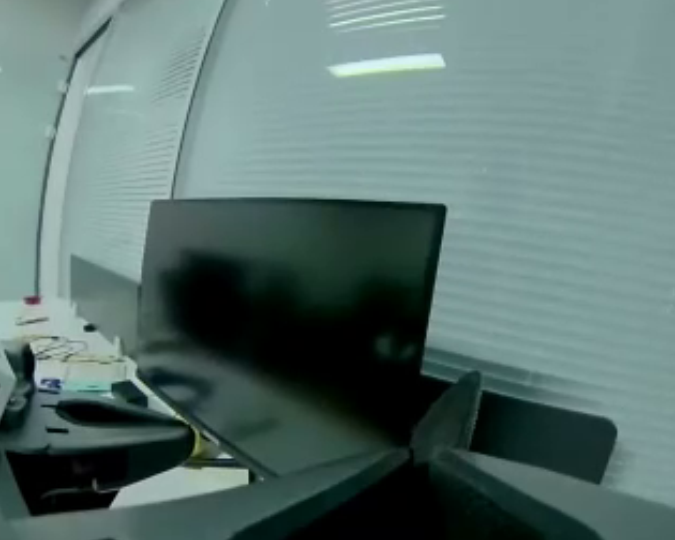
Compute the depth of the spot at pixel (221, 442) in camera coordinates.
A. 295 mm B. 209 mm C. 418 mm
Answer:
C
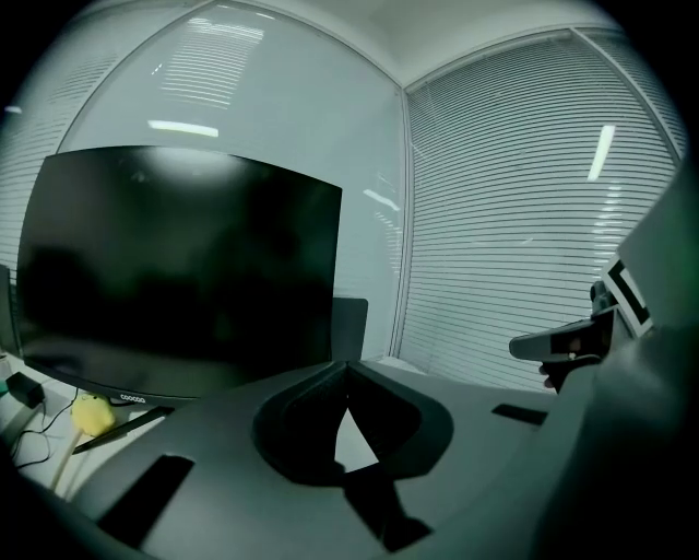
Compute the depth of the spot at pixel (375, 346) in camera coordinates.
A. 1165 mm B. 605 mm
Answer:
B
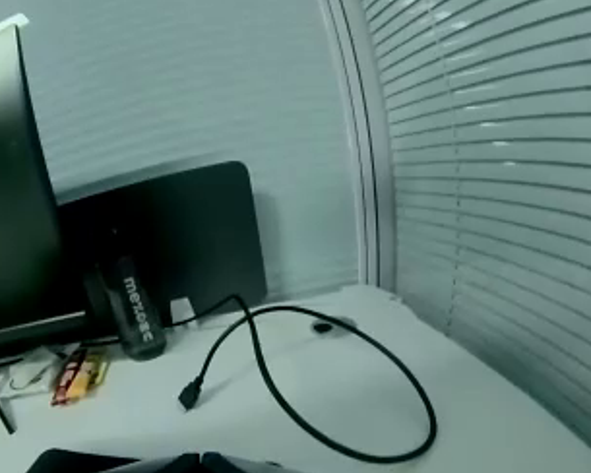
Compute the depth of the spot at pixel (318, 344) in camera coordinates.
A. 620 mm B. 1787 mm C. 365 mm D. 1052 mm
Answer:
C
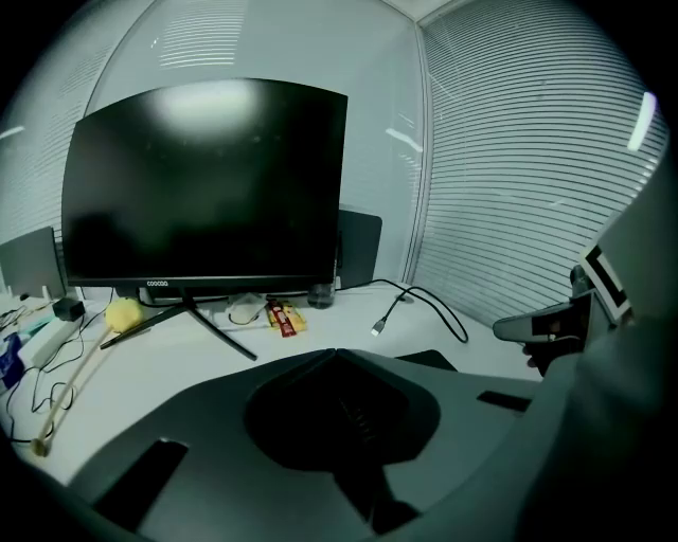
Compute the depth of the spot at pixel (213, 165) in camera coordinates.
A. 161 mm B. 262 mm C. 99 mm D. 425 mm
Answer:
A
